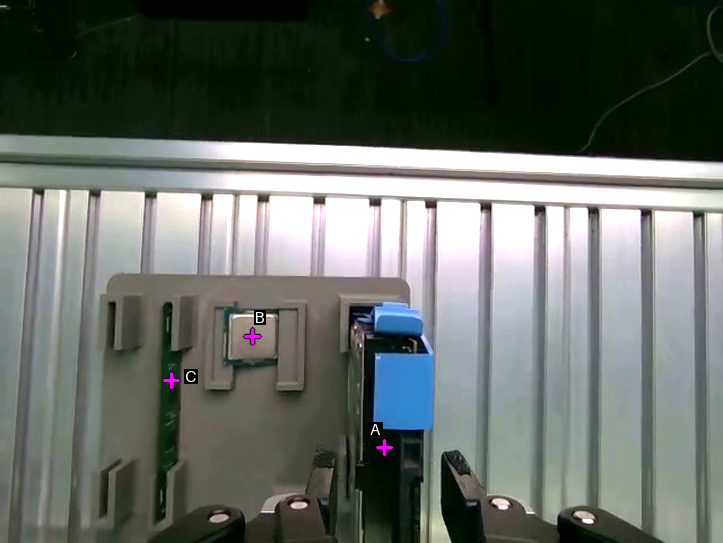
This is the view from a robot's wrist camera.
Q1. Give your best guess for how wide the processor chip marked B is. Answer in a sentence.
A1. The width of the processor chip marked B is 0.030 m.

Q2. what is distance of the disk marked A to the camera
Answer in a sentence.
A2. The depth of the disk marked A is 0.156 m.

